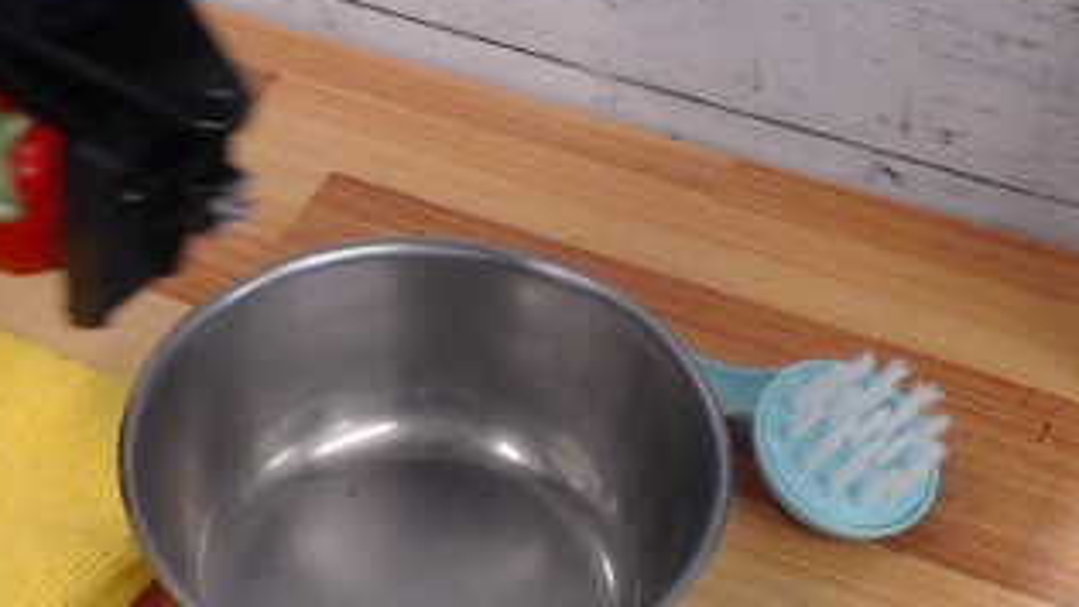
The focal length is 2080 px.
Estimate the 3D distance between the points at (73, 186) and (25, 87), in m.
0.024
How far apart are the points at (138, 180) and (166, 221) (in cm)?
3.5
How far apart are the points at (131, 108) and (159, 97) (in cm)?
1.2
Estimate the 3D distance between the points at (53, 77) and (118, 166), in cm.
2.7
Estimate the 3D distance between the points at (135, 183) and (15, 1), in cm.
3.7
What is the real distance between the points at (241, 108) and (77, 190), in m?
0.038
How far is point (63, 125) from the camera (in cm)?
37.4
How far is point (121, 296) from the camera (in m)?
0.398
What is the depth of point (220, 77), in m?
0.346
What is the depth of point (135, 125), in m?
0.357
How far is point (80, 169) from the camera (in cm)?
36.0
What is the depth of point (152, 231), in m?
0.393
